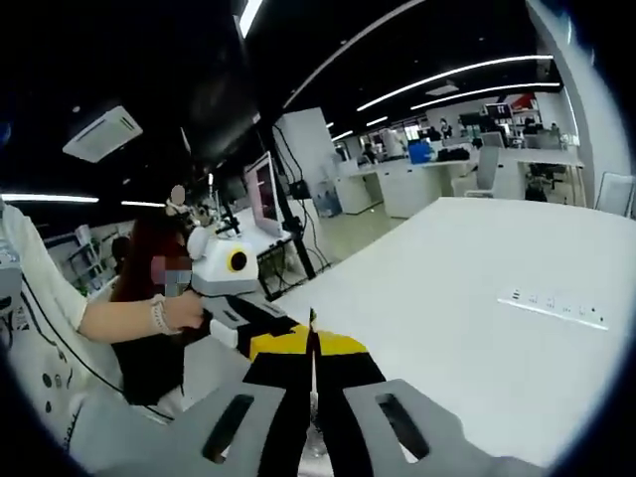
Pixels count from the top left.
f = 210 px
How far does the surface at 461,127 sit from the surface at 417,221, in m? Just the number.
5.010

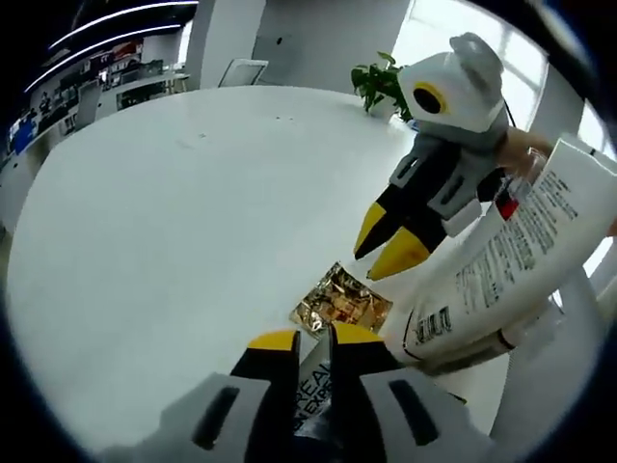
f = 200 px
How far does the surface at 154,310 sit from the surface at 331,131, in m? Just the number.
0.478

